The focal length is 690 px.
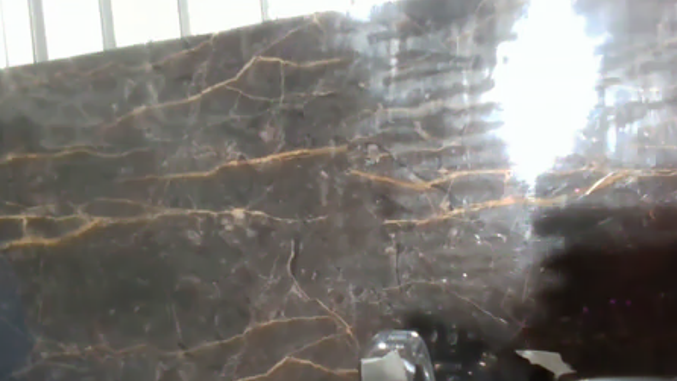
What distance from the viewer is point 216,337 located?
34.6 centimetres

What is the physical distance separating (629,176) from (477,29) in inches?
3.53

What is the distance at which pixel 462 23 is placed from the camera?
305mm

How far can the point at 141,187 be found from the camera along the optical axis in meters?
0.356

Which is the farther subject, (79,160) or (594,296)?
(79,160)

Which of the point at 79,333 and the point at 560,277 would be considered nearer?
the point at 560,277

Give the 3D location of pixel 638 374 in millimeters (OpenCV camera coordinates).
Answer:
(126, 77, 288)

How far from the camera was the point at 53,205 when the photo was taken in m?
0.372

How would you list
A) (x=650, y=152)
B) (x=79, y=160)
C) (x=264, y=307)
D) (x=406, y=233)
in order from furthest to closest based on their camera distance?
(x=79, y=160)
(x=264, y=307)
(x=406, y=233)
(x=650, y=152)

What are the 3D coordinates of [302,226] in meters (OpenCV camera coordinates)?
(-0.017, 0.018, 0.330)

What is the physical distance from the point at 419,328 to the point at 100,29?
0.735 ft

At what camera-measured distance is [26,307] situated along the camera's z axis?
1.247 feet

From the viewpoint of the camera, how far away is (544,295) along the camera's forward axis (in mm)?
298

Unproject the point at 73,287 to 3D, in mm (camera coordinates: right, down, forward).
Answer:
(-143, 53, 371)

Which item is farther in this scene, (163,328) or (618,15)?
(163,328)

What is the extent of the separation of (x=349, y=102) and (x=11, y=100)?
192 millimetres

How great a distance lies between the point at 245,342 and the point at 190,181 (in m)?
0.086

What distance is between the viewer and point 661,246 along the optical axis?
28.4 centimetres

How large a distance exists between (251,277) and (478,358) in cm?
11.6

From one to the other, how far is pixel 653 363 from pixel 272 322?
0.172 m

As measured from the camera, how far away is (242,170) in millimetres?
339

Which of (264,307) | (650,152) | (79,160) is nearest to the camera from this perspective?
(650,152)

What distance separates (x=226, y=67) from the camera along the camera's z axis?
1.113 feet
